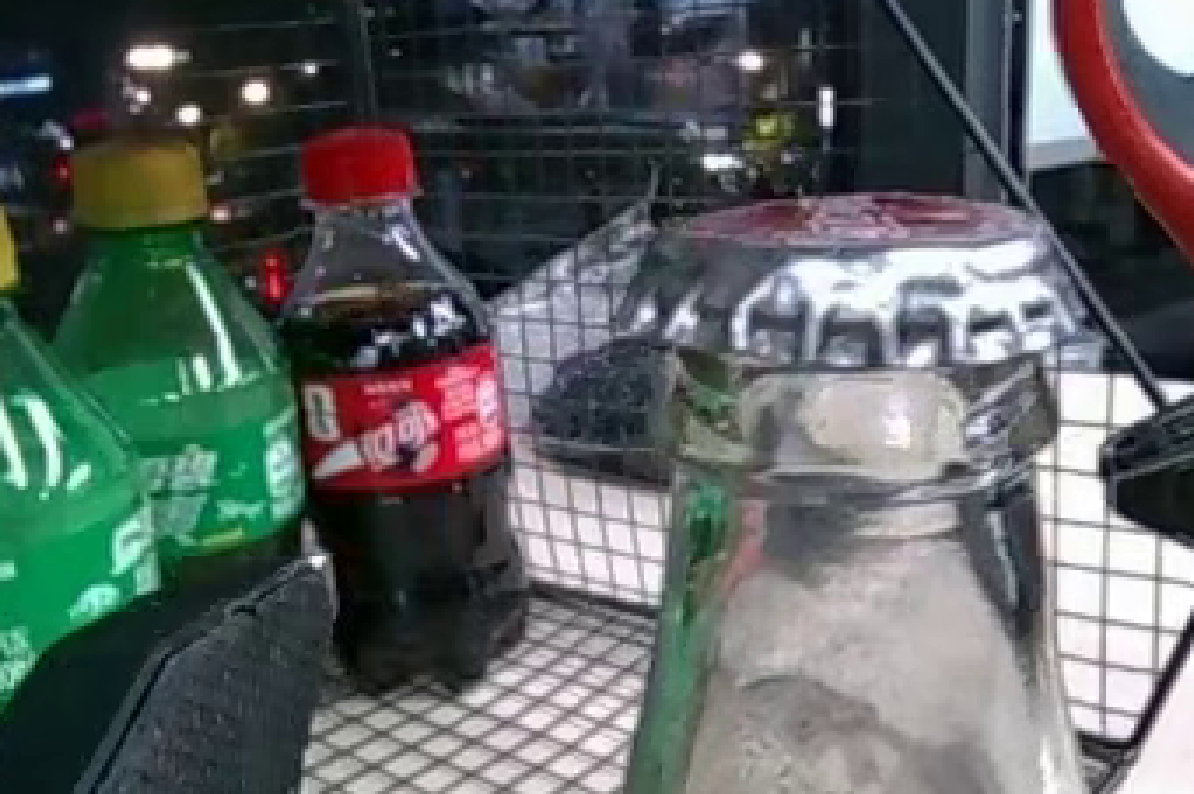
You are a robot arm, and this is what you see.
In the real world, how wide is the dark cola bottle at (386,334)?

About 5.5 cm.

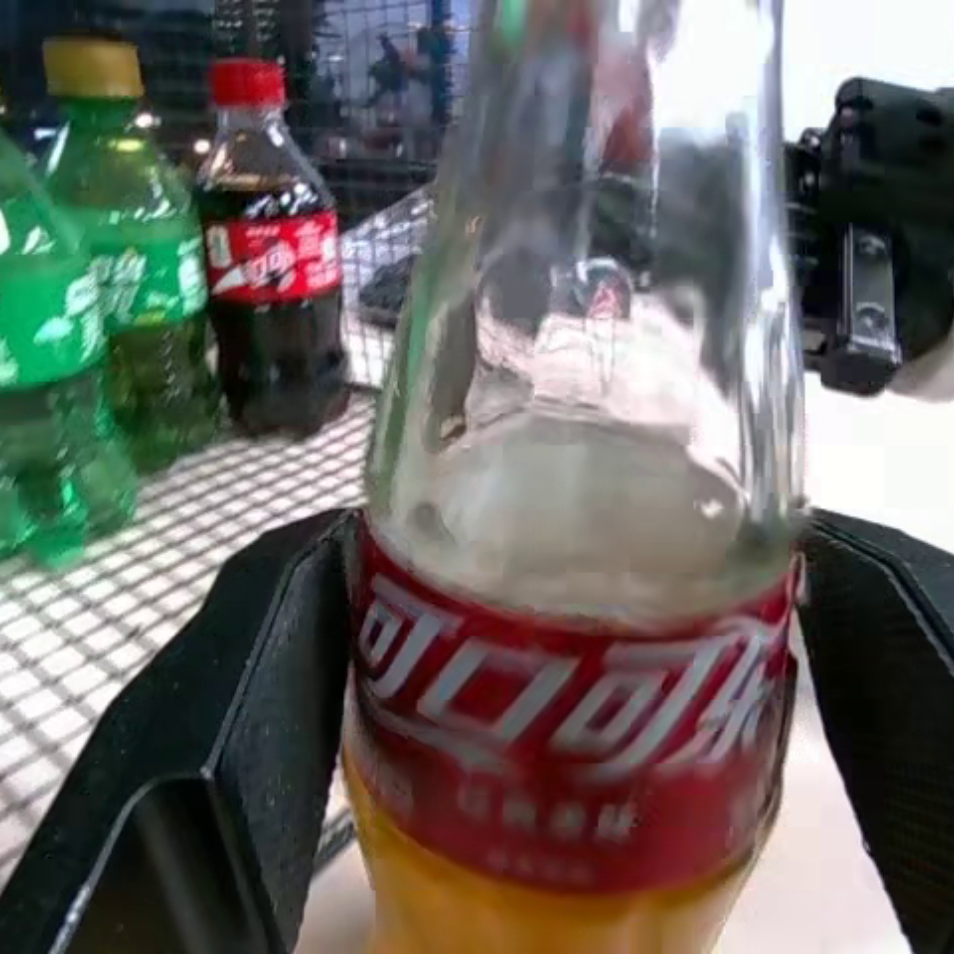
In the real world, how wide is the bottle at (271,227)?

About 5.5 cm.

